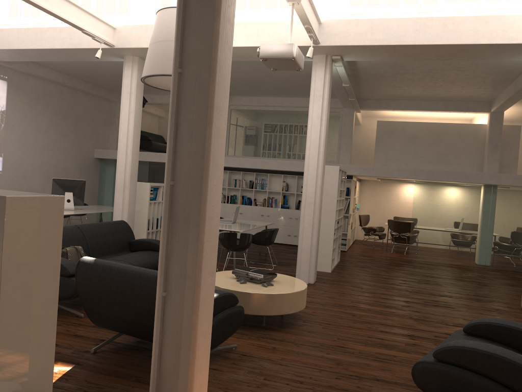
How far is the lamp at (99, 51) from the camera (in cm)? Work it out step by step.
Edge pixels: (101, 43), (95, 57)
Physical span ≈ 34.3 cm
Span in the image = sqrt((101 - 95)^2 + (57 - 43)^2) = 15 px
Focal length ≈ 450 px
Depth = focal length * physical span / span in the image = 450 * 34.3 / 15 = 1029.0 cm
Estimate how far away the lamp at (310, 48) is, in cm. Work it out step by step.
Edge pixels: (313, 39), (307, 57)
Physical span ≈ 36.0 cm
Span in the image = sqrt((313 - 307)^2 + (57 - 39)^2) = 19 px
Depth = focal length * physical span / span in the image = 450 * 36.0 / 19 = 852.6 cm
